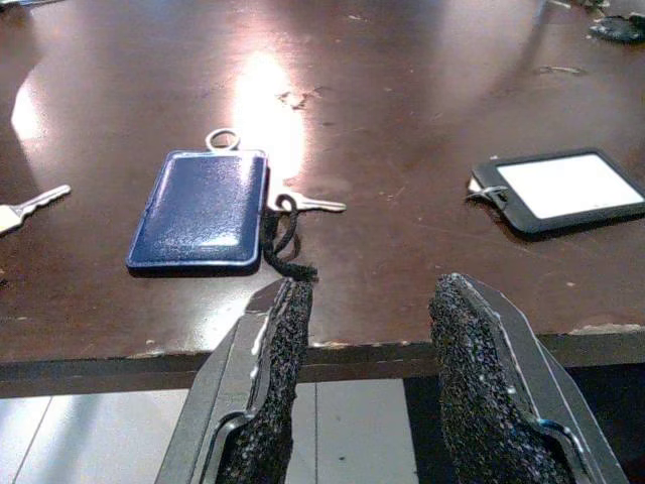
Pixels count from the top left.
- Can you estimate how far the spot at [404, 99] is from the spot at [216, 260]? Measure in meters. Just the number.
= 0.231
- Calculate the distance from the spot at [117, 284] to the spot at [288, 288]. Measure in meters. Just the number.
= 0.150
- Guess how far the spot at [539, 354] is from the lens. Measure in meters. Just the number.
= 0.072
